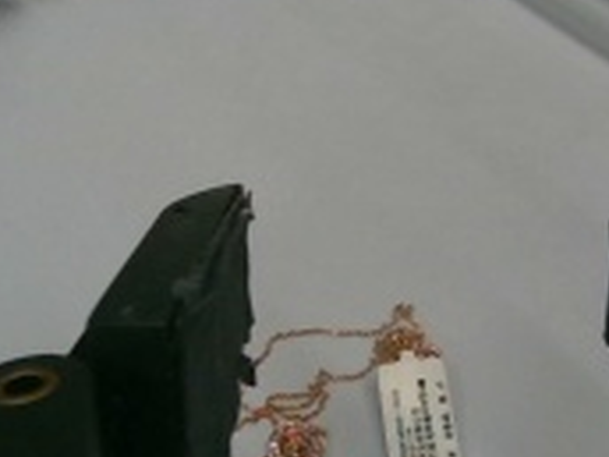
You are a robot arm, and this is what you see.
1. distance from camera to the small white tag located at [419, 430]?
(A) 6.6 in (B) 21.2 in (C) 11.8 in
A
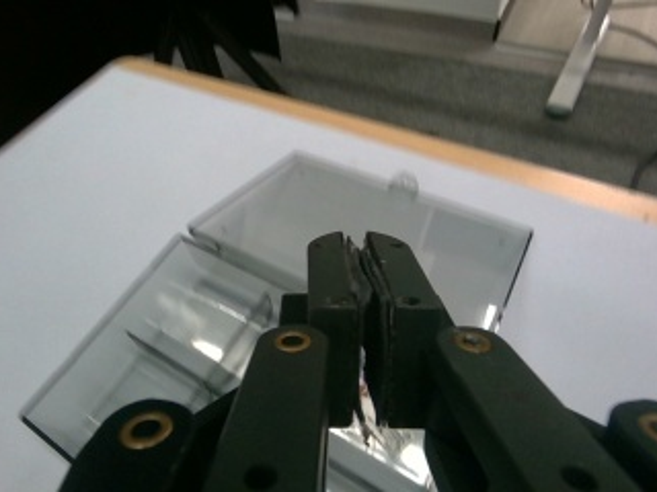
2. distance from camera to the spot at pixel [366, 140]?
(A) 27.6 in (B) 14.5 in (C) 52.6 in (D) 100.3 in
B
